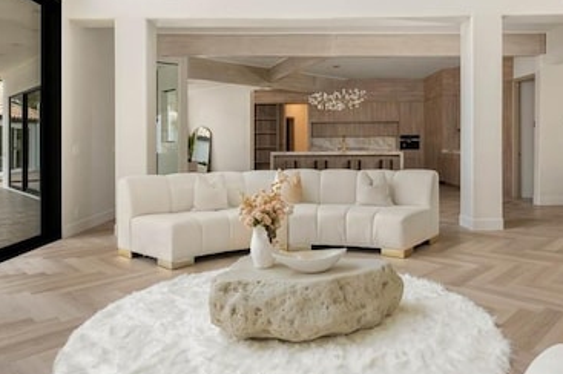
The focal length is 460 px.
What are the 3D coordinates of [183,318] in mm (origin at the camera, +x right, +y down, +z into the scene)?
(-620, 826, 3114)

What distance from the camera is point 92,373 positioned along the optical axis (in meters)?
2.46

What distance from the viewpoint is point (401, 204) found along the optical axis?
517cm

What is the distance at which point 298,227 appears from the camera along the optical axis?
16.1 ft

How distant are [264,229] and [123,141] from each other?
331 cm

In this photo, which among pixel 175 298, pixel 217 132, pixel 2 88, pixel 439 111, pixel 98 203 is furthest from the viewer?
pixel 217 132

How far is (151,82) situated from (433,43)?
14.1 feet

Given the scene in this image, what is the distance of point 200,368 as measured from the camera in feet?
8.04

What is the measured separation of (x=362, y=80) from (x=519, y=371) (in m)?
10.4

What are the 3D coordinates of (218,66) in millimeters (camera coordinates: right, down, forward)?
(-1296, -2532, 9431)

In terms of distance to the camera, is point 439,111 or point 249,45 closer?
point 249,45

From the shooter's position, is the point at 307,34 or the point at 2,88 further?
the point at 307,34

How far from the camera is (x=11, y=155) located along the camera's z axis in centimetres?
534

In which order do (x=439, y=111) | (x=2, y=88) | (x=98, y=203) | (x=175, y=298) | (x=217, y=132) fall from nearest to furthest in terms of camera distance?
(x=175, y=298), (x=2, y=88), (x=98, y=203), (x=439, y=111), (x=217, y=132)

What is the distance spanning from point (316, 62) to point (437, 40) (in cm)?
247

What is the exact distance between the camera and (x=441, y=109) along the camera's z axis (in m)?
10.4

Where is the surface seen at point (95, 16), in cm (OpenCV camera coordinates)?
(-229, -214, 564)

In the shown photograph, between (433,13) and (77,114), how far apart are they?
467 cm

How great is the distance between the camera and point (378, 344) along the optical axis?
8.64 feet

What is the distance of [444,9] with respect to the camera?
17.7 ft

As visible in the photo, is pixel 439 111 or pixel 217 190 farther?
pixel 439 111

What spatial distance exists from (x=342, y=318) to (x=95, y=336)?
4.74 ft

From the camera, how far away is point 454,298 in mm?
3327
